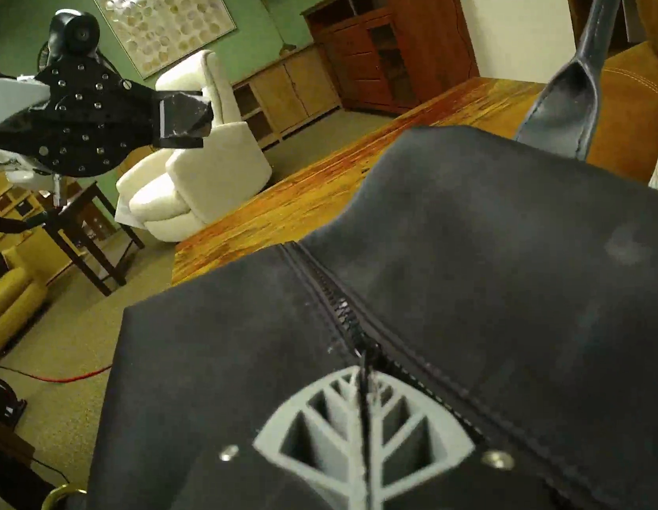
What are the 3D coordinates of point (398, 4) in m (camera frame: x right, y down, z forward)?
(0.381, -1.432, 2.086)

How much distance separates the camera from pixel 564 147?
0.142m

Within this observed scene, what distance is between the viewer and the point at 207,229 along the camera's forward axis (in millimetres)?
1235

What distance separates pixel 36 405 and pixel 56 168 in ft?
7.950

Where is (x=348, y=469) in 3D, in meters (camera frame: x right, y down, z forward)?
(0.003, 0.039, 0.066)

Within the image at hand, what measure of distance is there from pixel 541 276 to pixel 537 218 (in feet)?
0.059

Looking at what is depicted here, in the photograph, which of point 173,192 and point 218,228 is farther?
point 173,192

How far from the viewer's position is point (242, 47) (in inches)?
154.37

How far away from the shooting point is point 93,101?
0.248 meters

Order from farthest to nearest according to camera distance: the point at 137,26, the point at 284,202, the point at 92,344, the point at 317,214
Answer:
the point at 137,26, the point at 92,344, the point at 284,202, the point at 317,214

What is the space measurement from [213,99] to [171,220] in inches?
33.59

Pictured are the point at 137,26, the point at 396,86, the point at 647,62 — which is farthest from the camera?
the point at 137,26

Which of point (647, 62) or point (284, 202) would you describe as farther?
point (284, 202)

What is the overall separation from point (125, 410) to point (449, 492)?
0.113 meters

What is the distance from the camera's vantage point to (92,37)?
0.242 meters

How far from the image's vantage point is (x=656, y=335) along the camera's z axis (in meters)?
0.066

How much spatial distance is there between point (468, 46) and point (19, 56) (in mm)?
4236

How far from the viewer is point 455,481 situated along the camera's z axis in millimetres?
59

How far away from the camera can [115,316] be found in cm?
240.1

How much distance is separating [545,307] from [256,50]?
449.1 cm

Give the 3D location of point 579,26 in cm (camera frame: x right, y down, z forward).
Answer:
(94.1, -88.7, 127.8)

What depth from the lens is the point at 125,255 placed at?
3.144m

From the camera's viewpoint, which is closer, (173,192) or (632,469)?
(632,469)
